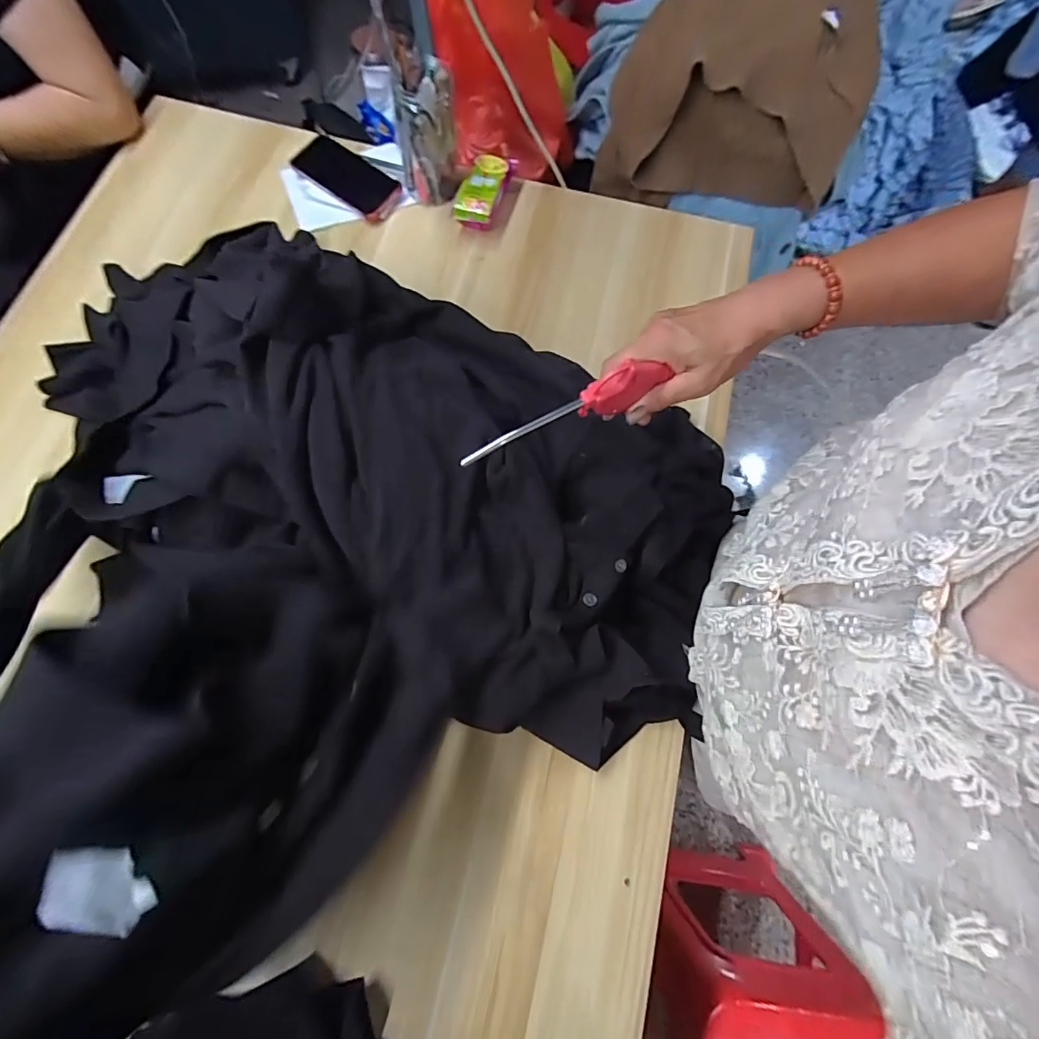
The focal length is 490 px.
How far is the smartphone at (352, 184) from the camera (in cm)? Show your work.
Edge pixels: (303, 147), (393, 209)
Actual span parallel to the image plane: about 16.3 cm
Apparent span = sqrt((393 - 303)^2 + (209 - 147)^2) = 109 px
Distance = focal length * actual span / apparent span = 490 * 16.3 / 109 = 73.3 cm
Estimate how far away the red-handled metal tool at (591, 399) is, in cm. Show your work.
Edge pixels: (465, 467), (645, 360)
Actual span parallel to the image plane: about 15.8 cm
Apparent span = sqrt((645 - 465)^2 + (467 - 360)^2) = 209 px
Distance = focal length * actual span / apparent span = 490 * 15.8 / 209 = 37.0 cm
